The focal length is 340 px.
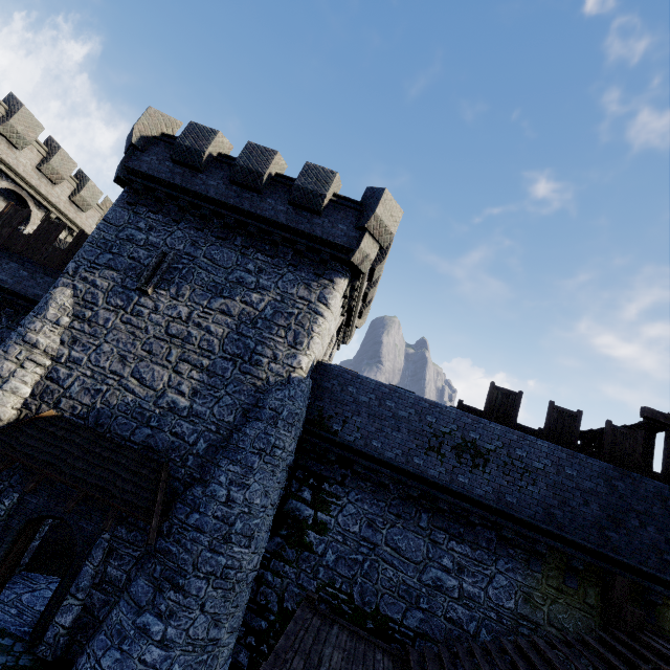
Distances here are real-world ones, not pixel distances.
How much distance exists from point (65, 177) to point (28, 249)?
7711mm

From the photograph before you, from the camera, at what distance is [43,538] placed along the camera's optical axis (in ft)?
43.5

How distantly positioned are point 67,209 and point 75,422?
58.8 ft

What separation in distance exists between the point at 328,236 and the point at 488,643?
12.9 metres

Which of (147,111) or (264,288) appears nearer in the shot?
(264,288)

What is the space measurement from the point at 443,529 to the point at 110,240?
52.0ft

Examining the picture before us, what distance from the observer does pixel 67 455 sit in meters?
9.88

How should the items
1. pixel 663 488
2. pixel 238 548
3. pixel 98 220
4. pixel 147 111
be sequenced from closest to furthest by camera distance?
pixel 238 548, pixel 663 488, pixel 147 111, pixel 98 220

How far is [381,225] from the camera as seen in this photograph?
1262 centimetres

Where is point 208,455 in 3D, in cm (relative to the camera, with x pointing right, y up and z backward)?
(-398, -382, -1057)

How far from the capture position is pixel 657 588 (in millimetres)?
9438

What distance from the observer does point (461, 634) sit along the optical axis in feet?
32.8

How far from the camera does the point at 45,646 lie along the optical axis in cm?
884

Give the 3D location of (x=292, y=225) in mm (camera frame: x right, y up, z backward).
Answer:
(-1593, 4110, -12586)

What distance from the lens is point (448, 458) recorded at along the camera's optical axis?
11312 mm

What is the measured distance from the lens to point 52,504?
33.0 feet

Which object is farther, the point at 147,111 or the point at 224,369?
the point at 147,111

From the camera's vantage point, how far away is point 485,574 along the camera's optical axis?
411 inches

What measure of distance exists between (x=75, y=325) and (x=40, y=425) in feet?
11.3

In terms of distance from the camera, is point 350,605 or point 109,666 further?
point 350,605

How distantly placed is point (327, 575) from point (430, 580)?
331cm

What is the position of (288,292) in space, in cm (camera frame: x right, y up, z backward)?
(-172, 156, -1234)

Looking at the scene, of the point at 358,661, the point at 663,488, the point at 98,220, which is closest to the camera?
the point at 358,661
